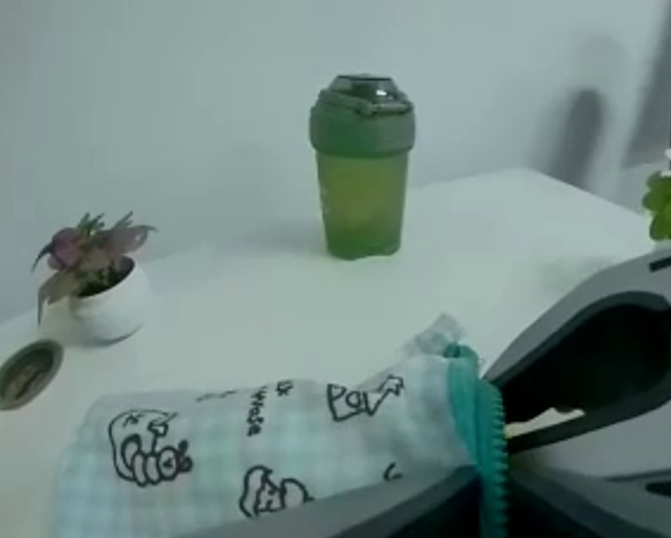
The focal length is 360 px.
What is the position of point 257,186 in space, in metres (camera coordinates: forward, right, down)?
(0.474, -0.100, -0.102)

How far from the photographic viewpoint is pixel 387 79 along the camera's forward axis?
0.912 feet

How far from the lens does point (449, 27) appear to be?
47.5cm

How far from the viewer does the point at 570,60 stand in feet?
2.000

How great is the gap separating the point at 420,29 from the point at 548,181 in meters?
0.323

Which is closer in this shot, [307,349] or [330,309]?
[307,349]

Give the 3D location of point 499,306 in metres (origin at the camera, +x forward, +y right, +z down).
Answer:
(0.261, 0.126, 0.030)

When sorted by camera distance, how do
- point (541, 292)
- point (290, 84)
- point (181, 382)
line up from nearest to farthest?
point (181, 382) < point (541, 292) < point (290, 84)

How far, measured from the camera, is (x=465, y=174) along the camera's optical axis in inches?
25.00

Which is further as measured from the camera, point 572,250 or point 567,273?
point 572,250

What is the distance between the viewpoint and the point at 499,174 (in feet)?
1.841

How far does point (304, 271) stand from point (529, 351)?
23.3 cm

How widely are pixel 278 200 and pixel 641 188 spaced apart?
150.8 cm

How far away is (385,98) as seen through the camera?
0.876 ft

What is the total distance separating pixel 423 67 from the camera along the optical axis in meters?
0.494

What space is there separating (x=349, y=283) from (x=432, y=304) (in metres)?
0.074

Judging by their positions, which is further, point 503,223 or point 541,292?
point 503,223

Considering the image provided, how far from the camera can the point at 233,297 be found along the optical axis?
0.308 m

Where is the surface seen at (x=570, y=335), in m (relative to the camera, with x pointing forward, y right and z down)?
(0.116, 0.088, 0.026)

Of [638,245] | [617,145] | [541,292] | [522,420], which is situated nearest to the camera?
[522,420]

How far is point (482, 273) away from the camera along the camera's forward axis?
30.4 cm

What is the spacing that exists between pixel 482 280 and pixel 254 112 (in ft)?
1.069

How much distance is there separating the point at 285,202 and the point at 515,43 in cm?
48.8
